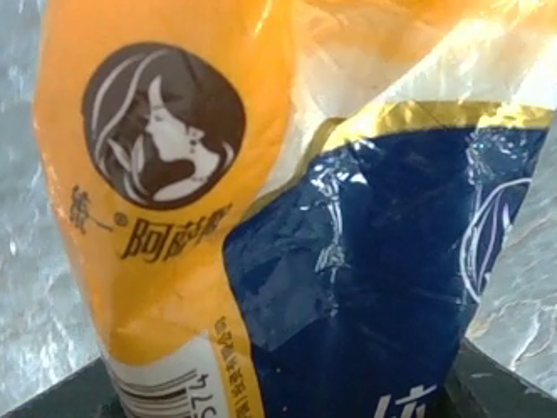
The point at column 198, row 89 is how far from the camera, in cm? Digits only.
6.4
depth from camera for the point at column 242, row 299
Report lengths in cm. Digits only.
7.2
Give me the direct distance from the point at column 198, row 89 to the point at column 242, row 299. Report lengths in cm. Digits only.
2.1
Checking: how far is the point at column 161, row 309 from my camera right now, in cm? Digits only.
7.1
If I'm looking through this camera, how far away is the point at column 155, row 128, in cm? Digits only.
6.5
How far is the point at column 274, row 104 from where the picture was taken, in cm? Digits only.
6.6
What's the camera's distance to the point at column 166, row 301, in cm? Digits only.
7.0
